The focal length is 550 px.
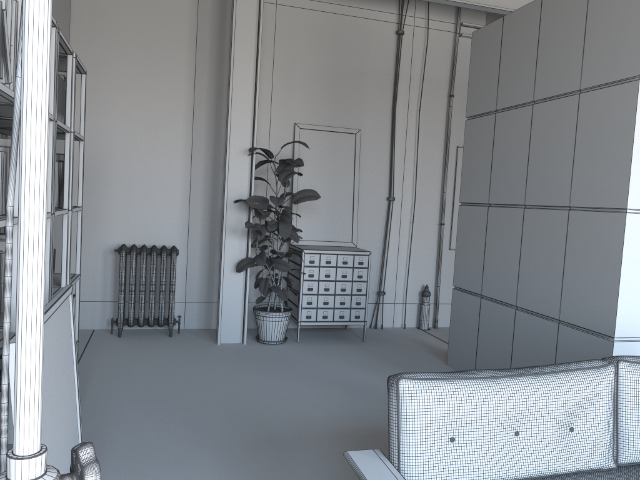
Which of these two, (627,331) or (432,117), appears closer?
(627,331)

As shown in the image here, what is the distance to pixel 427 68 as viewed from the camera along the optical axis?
22.7 ft

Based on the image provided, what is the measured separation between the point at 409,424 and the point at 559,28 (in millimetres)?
3386

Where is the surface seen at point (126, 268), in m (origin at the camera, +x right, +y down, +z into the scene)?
(-2.14, 0.31, 6.12)

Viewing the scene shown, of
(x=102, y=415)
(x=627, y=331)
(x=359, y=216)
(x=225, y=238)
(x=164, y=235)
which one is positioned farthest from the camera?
(x=359, y=216)

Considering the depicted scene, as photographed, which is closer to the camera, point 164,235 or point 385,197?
point 164,235

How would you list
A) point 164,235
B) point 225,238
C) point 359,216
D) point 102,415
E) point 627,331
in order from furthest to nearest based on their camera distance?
point 359,216 → point 164,235 → point 225,238 → point 102,415 → point 627,331

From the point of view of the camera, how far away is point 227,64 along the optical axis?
624cm

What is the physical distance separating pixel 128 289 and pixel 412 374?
473 centimetres

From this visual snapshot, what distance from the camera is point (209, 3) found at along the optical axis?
6.13 metres

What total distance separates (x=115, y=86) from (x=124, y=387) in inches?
129

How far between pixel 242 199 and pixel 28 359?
206 inches

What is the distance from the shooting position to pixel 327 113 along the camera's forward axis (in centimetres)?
660

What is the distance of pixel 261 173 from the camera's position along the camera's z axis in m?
6.45

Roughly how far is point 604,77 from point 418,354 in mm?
3268

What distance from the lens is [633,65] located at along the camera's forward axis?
3.45m

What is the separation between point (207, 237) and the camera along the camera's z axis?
6335mm

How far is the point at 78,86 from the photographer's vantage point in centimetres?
584

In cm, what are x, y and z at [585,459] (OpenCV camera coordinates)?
(108, 89, 224)

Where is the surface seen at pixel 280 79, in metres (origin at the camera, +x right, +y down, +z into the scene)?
(-0.45, -1.86, 6.41)

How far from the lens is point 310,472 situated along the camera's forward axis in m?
3.18

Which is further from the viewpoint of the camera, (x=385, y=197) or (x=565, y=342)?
(x=385, y=197)

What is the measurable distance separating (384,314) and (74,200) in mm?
3865
